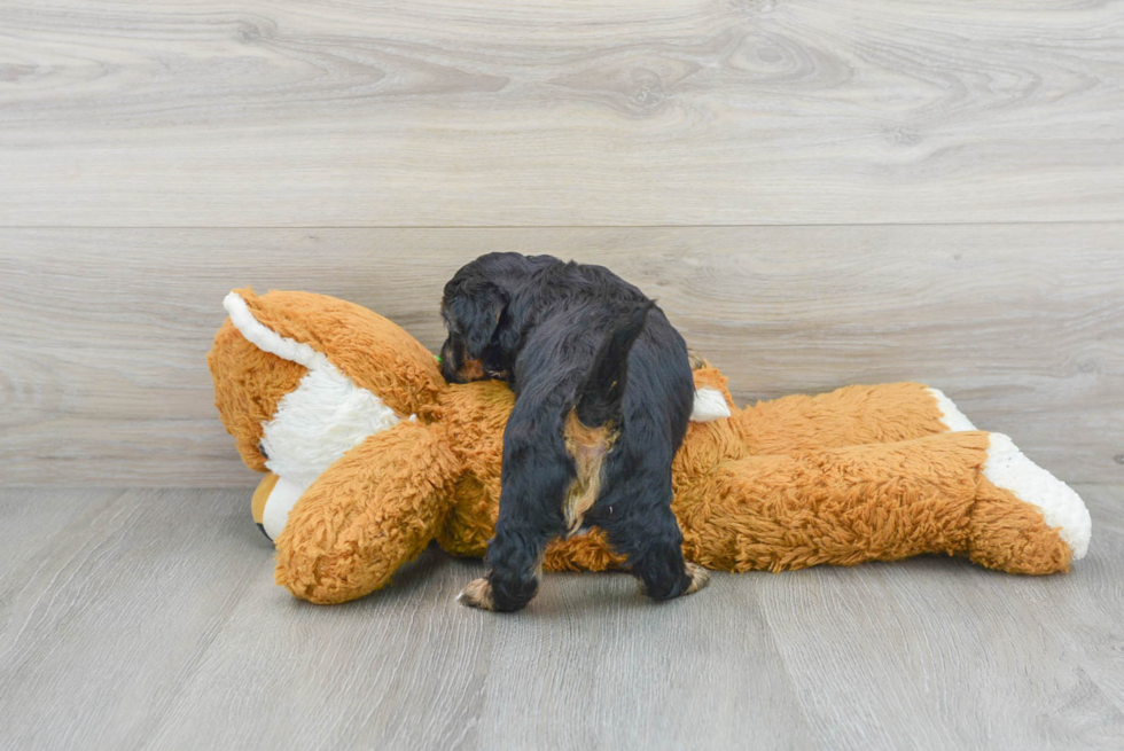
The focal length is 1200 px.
Find out if the stuffed animal is farther than 200 cm from the camera
A. Yes B. No
Answer: B.
Determine the distance from pixel (1076, 597) to the stuffed animal at (731, 461).
A. 8.1 cm B. 12.3 cm C. 18.7 cm D. 28.4 cm
Answer: D.
Camera distance of pixel (442, 164)?
A. 349.4 cm B. 109.9 cm C. 196.0 cm
Answer: B.
Is pixel (1076, 597) in excess of 56 cm from the lens?
A. Yes B. No
Answer: A.
Estimate the distance between the camera and pixel (139, 451).
A. 60.9 cm B. 31.5 cm C. 117.7 cm
Answer: C.
